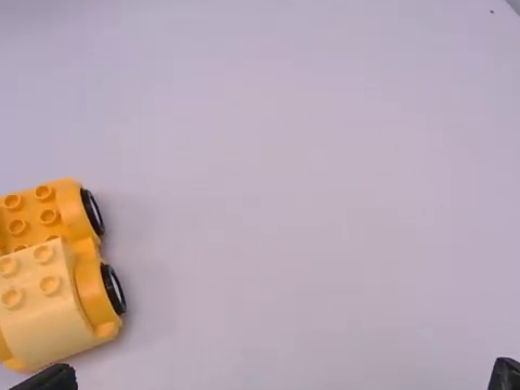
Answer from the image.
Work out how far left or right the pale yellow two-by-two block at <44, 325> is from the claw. Left by 0.104 metres.
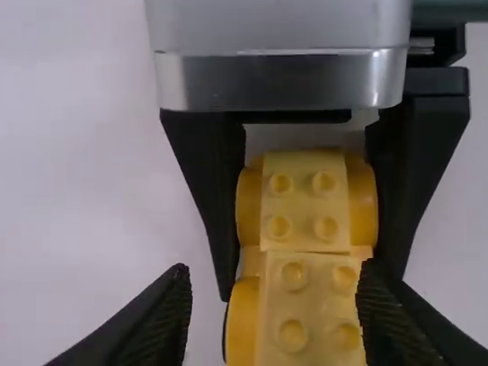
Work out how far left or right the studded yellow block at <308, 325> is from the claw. Right by 0.011 metres.
